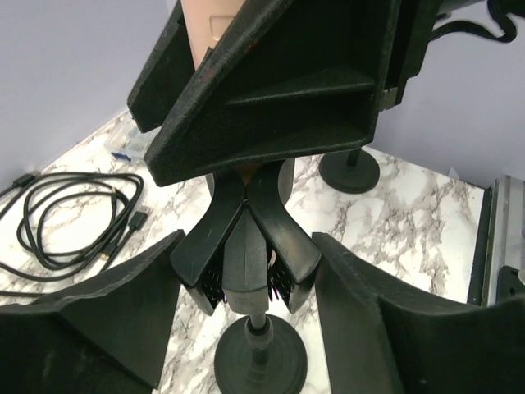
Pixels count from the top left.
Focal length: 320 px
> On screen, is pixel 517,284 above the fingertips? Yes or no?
No
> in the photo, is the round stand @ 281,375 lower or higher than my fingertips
Lower
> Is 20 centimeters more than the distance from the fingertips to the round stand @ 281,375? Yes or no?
No
